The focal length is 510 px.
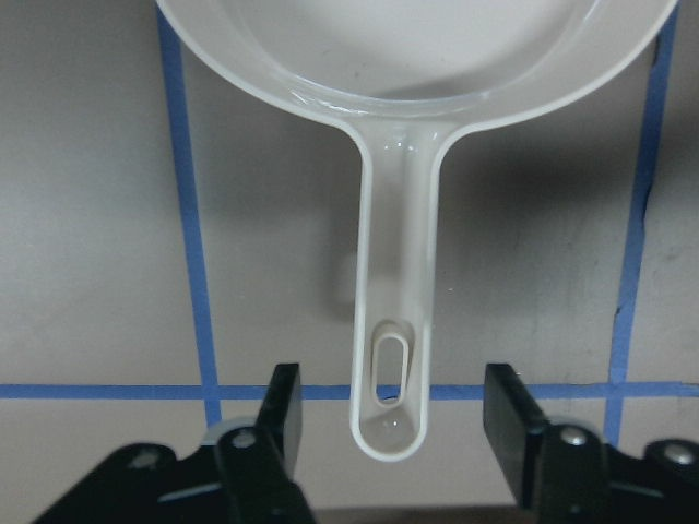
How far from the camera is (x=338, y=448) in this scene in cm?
30.9

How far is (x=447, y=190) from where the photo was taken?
26.5cm

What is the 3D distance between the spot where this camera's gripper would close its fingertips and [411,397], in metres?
0.036

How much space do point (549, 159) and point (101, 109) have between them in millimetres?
229

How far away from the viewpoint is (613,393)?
0.294m

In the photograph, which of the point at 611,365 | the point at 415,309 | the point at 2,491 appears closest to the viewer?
the point at 415,309

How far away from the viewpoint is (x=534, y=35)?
0.791ft

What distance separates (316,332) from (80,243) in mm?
137

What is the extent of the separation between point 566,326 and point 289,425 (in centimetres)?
20.2

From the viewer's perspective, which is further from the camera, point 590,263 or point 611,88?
point 590,263

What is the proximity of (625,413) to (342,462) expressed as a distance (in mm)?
170

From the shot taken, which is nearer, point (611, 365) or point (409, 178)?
point (409, 178)

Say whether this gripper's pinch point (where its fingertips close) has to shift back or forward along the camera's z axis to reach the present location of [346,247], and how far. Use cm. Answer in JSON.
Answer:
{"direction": "forward", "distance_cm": 11.5}

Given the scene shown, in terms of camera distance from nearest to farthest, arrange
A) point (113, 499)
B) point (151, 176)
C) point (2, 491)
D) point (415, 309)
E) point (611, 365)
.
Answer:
point (113, 499) → point (415, 309) → point (151, 176) → point (611, 365) → point (2, 491)

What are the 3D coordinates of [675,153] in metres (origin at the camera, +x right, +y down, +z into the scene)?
(0.160, -0.054, 0.257)

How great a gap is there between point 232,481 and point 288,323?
0.199 meters

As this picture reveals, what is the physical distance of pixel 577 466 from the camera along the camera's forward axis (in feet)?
0.303

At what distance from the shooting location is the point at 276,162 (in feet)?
0.863

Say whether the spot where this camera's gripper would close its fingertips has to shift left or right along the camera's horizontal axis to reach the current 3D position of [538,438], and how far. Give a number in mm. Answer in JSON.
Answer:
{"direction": "right", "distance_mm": 28}

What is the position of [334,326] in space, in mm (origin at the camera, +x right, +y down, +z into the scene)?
(-13, 37, 287)

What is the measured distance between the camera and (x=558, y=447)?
103 mm

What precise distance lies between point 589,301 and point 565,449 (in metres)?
0.198

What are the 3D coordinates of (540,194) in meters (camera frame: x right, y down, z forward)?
(0.094, -0.034, 0.264)

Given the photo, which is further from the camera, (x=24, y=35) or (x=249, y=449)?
(x=24, y=35)

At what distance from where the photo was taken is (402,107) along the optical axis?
0.808ft

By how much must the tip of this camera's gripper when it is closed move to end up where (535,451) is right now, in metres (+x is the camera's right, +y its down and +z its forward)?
(0.028, 0.004, -0.046)

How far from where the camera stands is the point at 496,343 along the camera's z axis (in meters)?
0.287
